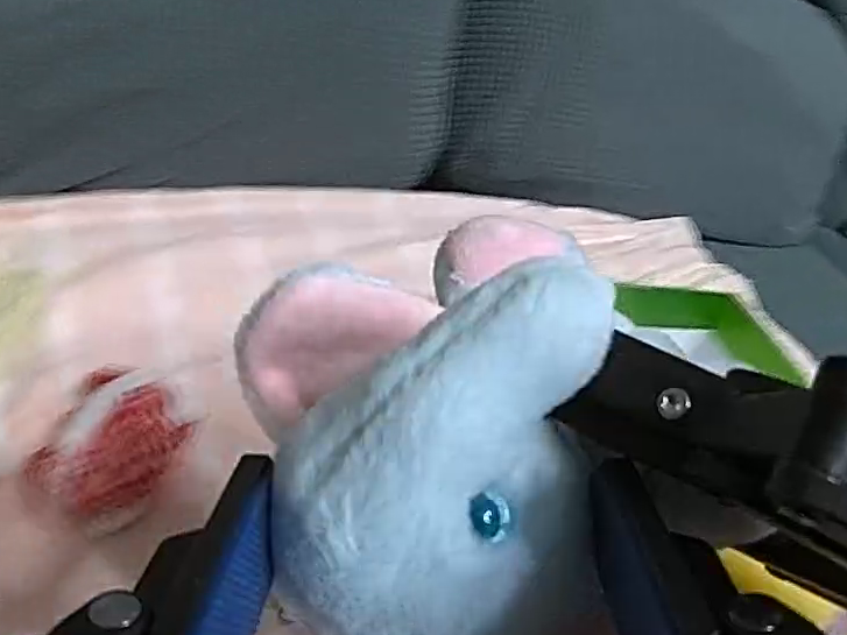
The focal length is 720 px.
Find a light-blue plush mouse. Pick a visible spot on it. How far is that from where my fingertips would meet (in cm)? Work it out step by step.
Where the fingertips would meet: pixel (443, 483), depth ~ 13.1 cm
Light-blue plush mouse: pixel (430, 495), depth ~ 10.5 cm
Forward = object depth - fingertip depth = 10.5 - 13.1 = -2.6 cm
Right of the fingertips ~ -0.2 cm
Down from the fingertips ~ -0.5 cm
Total distance = sqrt(forward**2 + right**2 + down**2) = sqrt((-2.6)**2 + (-0.2)**2 + (-0.5)**2) = 2.7 cm
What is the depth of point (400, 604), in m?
0.10
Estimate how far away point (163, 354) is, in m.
0.33
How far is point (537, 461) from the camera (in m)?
0.11
